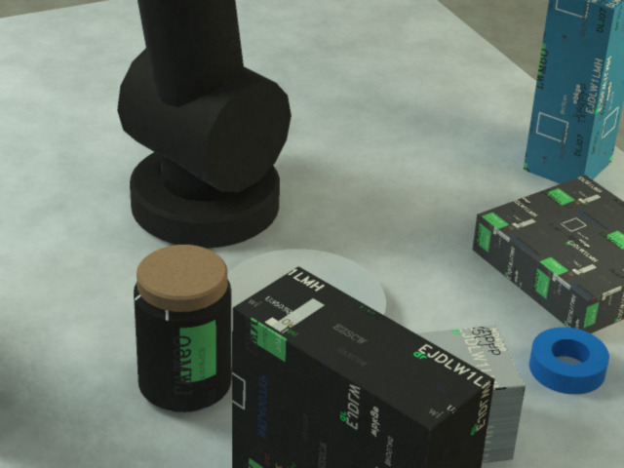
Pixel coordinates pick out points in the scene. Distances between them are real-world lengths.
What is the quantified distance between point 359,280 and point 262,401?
34.3 cm

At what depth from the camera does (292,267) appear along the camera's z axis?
1.198m

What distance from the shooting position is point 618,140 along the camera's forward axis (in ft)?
8.712

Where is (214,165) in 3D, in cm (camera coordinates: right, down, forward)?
(-8.6, -6.1, 117.9)

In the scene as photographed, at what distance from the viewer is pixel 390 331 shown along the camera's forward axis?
0.817 metres

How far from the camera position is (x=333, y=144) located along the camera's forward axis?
139.4 centimetres

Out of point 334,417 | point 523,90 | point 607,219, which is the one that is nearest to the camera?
point 334,417

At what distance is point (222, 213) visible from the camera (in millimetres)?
1222

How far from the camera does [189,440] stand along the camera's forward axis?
103.0 centimetres

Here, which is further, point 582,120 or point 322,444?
point 582,120

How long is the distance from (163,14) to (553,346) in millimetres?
429

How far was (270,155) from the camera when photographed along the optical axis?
1.233 m

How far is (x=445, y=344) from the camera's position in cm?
101.5

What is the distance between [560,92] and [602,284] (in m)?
0.238

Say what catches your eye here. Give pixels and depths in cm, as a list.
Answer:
- jar [183,328]: 99.7 cm

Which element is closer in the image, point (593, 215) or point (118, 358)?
point (118, 358)

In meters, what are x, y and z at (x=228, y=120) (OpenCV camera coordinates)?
(-0.073, -0.100, 1.166)

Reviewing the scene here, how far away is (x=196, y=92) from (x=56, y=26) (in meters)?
0.491
